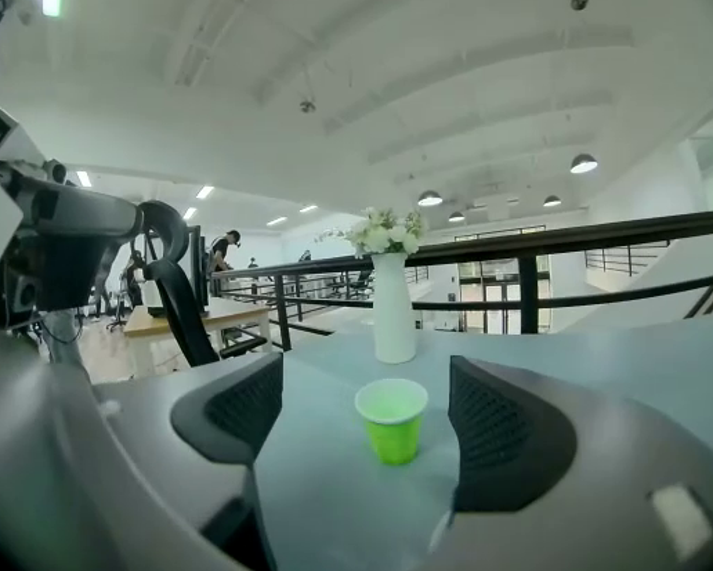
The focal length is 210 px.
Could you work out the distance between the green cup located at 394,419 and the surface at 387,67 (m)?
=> About 3.715 m.
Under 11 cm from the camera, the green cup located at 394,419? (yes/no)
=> No.
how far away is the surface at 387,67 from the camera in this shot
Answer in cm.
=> About 200.6 cm.
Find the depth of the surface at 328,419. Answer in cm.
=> About 29.0 cm.
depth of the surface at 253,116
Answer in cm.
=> About 242.0 cm.
